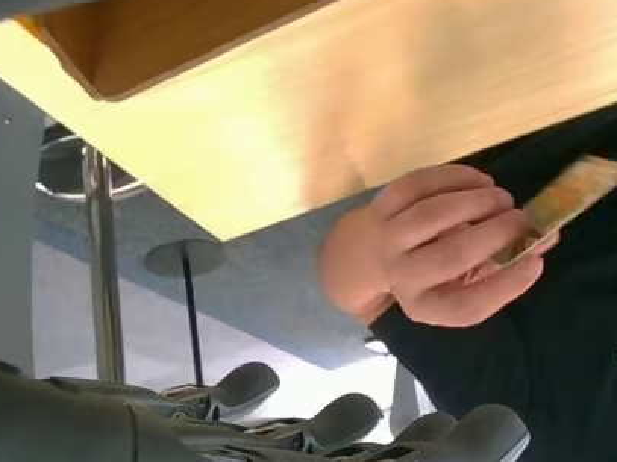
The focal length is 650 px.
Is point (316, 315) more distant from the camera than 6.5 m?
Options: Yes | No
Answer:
No
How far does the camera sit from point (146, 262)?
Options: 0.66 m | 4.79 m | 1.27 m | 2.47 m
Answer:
2.47 m
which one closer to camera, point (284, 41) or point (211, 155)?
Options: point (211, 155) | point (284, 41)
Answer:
point (284, 41)
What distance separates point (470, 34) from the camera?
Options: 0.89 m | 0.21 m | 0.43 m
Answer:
0.43 m
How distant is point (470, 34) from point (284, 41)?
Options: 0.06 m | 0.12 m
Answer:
0.12 m
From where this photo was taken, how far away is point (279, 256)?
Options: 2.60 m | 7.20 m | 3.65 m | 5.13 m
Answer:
2.60 m
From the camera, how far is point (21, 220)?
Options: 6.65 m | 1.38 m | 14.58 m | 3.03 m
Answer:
1.38 m
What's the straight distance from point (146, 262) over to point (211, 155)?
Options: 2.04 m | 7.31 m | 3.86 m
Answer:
2.04 m
